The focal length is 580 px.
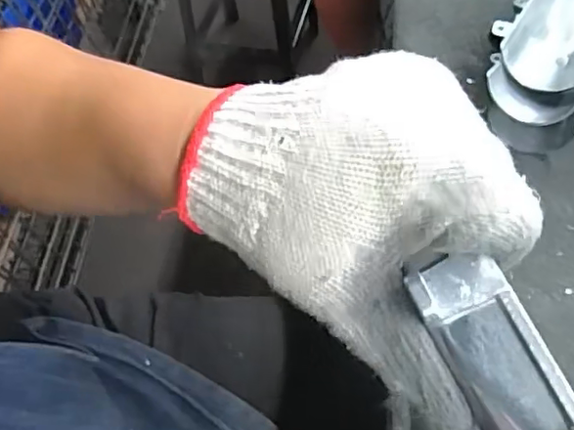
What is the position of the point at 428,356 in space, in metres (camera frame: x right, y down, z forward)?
(0.049, 0.049, 0.194)

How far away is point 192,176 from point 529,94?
254 mm

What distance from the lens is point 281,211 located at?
0.657ft

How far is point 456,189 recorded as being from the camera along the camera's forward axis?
6.89 inches

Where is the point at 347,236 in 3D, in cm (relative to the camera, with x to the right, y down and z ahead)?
(2.0, 0.7, 19.0)

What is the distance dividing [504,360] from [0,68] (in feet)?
0.951

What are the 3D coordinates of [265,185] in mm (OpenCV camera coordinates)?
(-7, -10, 203)

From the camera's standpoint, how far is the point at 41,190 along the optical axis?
0.324 m

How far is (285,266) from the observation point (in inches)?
8.11

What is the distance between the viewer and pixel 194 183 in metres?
0.224

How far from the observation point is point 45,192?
0.324 m

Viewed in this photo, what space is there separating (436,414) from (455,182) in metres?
0.081

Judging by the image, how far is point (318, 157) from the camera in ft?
0.628

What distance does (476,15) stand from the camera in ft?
1.576

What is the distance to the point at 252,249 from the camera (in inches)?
8.44

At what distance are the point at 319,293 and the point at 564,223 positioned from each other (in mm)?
243

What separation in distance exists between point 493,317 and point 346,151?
0.073m
